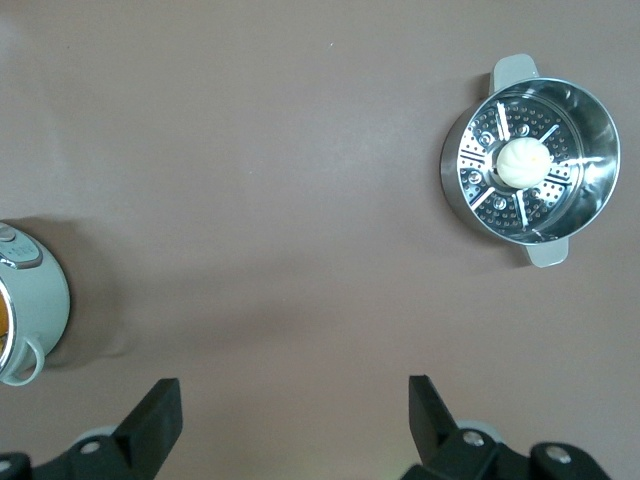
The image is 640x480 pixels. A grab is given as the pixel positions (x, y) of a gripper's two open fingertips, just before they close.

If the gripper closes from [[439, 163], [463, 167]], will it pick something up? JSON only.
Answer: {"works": true}

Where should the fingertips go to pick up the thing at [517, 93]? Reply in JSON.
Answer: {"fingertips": [[520, 76], [522, 100]]}

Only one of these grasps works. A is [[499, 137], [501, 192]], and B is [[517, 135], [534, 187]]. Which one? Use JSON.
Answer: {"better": "B", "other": "slips"}

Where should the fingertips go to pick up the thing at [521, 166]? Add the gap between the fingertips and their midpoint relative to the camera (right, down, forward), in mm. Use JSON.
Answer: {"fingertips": [[516, 135], [522, 191]], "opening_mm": 90, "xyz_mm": [316, -124, 617]}

